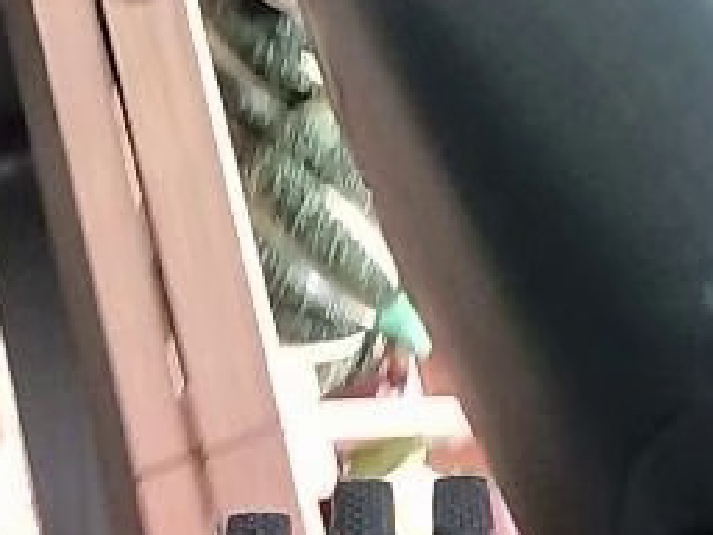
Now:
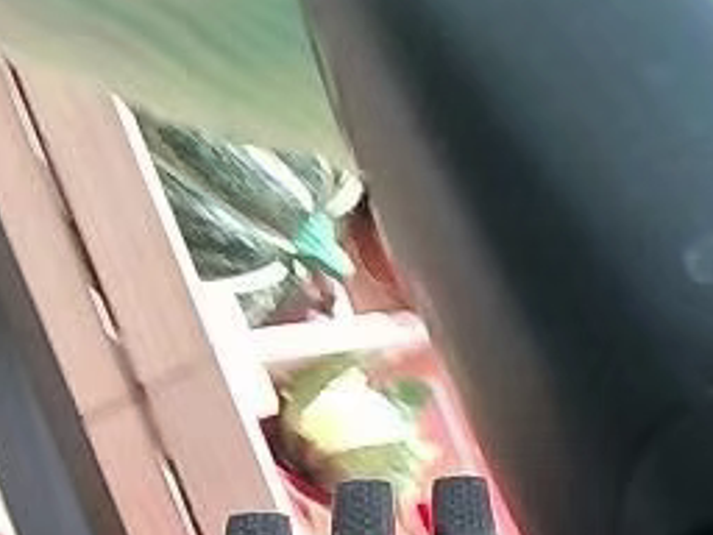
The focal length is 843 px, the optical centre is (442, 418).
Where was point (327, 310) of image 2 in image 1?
[397, 388]
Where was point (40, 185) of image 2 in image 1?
[132, 223]
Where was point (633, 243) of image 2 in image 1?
on the gripper
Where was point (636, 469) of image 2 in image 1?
on the gripper
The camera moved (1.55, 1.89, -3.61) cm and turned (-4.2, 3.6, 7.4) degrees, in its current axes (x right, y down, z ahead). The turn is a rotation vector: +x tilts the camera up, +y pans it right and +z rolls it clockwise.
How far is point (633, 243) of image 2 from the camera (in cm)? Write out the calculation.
Match in image 1: it moves with the camera, so can't triangulate
Depth ≈ 6.0 cm
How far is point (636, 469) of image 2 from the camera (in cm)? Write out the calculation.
Match in image 1: it moves with the camera, so can't triangulate
Depth ≈ 5.6 cm
